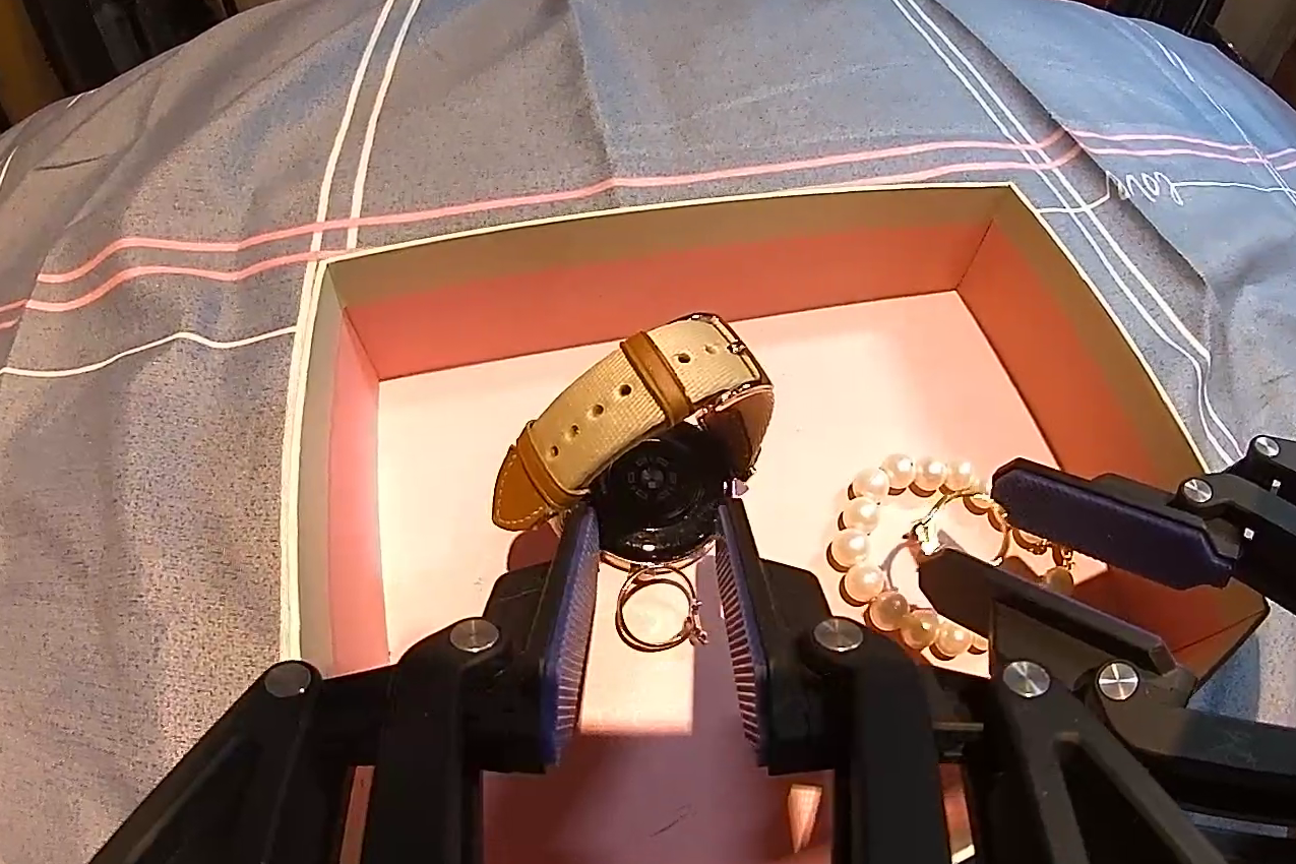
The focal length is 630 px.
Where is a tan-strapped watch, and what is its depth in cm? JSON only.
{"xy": [691, 368], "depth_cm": 11.1}
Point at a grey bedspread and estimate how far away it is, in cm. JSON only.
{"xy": [161, 231], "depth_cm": 17.5}
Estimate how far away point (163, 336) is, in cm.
15.8
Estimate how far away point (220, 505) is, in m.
0.135
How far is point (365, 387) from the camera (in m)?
0.154
